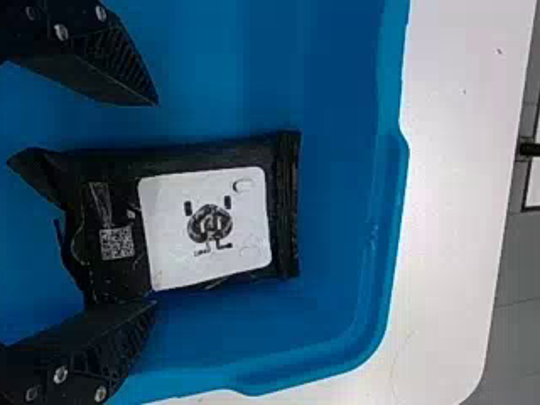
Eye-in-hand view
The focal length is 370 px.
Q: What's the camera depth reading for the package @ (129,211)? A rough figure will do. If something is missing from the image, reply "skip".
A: Estimated at 17 centimetres.
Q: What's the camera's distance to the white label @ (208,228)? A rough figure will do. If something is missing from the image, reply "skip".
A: It's 19 centimetres away.
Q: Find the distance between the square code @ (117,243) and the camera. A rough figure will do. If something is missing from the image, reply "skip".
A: It's 17 centimetres away.
